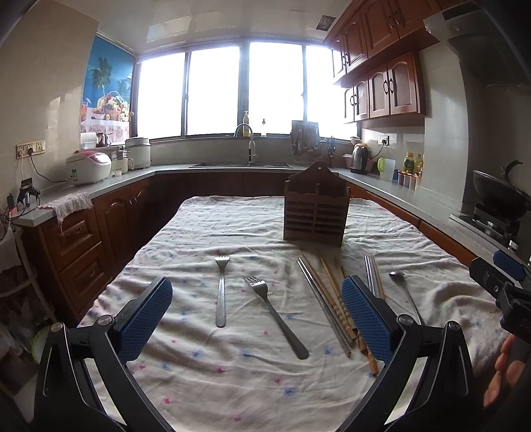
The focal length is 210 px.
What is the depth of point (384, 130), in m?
1.526
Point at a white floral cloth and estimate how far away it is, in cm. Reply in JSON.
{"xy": [232, 372], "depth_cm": 17.0}
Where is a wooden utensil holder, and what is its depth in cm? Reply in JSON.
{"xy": [315, 213], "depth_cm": 44.2}
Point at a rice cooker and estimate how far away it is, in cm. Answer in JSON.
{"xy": [88, 168], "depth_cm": 95.7}
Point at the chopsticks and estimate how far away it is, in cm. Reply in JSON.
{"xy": [327, 299], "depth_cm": 28.3}
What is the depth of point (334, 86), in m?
1.786
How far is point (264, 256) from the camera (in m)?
0.412
